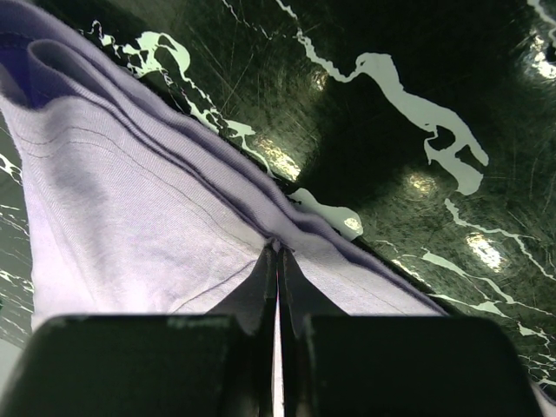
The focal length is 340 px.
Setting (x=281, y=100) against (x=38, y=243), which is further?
(x=38, y=243)

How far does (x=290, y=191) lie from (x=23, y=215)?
19.8 cm

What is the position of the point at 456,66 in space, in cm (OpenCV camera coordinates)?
(4.1, -3.4, 7.9)

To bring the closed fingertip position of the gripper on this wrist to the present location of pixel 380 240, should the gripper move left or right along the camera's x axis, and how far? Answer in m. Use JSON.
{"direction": "right", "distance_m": 0.039}

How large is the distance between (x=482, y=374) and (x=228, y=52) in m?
0.094

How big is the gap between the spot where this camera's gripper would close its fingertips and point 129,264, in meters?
0.099

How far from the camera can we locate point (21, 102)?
122 millimetres

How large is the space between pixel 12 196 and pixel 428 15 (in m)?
0.239

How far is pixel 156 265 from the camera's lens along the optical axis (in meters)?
0.188

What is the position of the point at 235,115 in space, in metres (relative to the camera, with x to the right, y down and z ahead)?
(-0.015, -0.031, 0.109)

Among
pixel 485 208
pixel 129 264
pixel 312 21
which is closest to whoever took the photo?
pixel 312 21

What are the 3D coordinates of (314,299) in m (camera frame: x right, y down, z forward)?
(0.009, 0.023, 0.090)

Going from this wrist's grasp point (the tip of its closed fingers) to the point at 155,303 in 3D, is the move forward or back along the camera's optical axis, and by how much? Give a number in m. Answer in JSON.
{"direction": "forward", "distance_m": 0.075}

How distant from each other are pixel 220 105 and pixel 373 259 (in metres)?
0.081

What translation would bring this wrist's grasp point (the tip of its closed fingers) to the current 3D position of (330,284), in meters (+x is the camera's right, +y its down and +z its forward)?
(0.023, 0.013, 0.001)

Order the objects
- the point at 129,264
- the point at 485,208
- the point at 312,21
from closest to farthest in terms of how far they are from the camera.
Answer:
the point at 312,21, the point at 485,208, the point at 129,264

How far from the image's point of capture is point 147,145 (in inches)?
4.91

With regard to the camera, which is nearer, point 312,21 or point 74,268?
point 312,21

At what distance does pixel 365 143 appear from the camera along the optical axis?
0.101 meters

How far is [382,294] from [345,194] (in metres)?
0.054

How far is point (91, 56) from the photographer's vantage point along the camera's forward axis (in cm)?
10.8

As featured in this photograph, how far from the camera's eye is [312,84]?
0.094m

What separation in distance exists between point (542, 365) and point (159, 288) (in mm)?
200

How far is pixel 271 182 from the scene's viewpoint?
0.401 feet

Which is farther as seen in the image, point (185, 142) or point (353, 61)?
point (185, 142)

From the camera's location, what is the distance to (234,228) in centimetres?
14.2

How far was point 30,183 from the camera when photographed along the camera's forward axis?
0.161m
